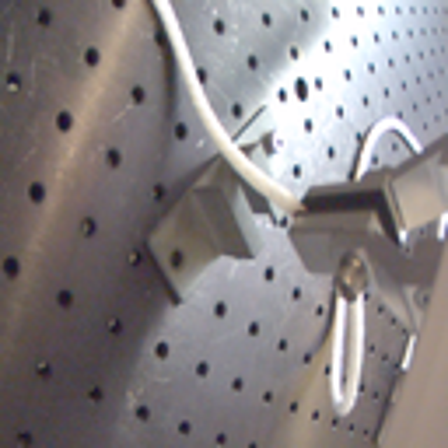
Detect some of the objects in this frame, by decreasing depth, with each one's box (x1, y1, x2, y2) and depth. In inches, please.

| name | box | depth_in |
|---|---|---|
| white cable | [354, 116, 424, 182] | 10.6 |
| gray metal bracket | [147, 108, 280, 301] | 6.6 |
| white cable | [154, 0, 301, 214] | 6.2 |

